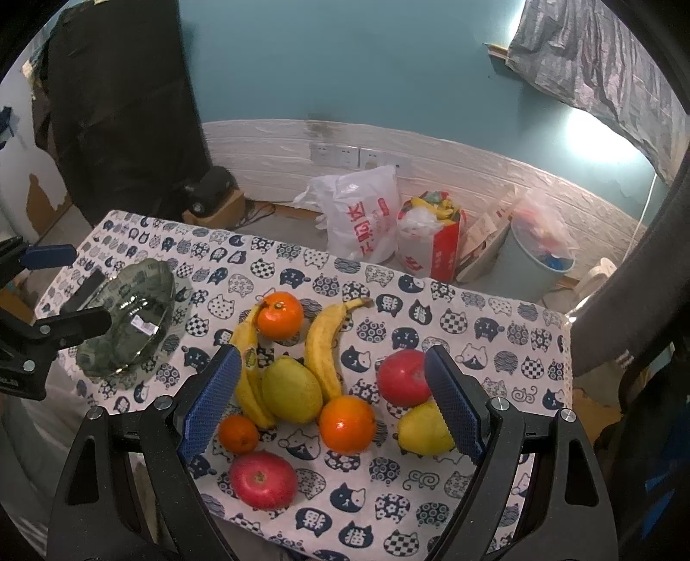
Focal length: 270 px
Question: Let me know the depth of the surface at (x=127, y=192). Give it in metres.
Answer: The camera is 0.682m from the surface at (x=127, y=192).

Question: Can you see the bin? Yes or no?
Answer: Yes.

